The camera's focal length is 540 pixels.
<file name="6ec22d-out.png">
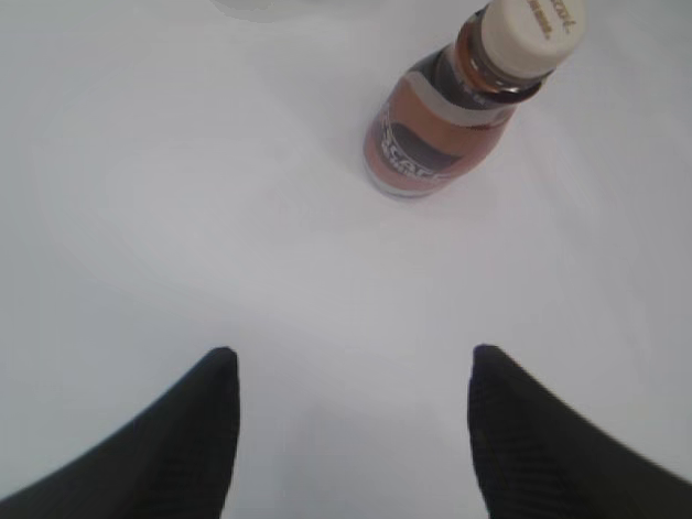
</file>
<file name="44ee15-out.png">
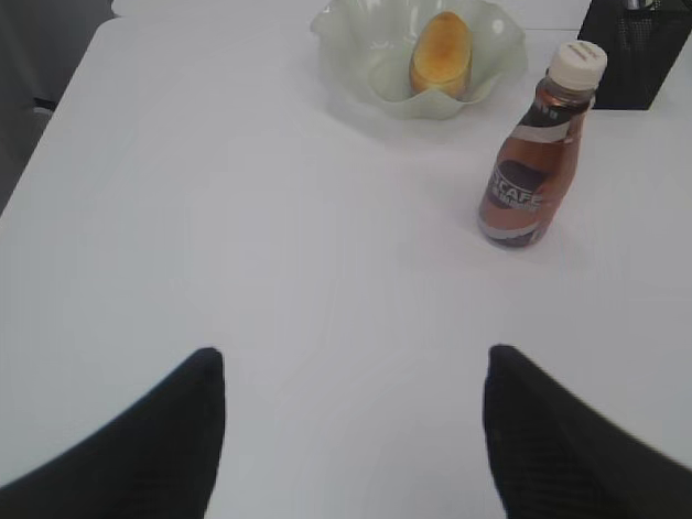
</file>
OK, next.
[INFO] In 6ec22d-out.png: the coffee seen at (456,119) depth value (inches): 9
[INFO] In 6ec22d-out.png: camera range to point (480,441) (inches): 4
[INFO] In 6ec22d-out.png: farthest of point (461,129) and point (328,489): point (328,489)
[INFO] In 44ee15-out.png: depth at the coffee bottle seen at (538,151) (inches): 14
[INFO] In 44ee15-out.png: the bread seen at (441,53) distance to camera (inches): 19
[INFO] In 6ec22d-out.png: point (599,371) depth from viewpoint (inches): 13
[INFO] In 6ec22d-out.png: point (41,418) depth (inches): 11
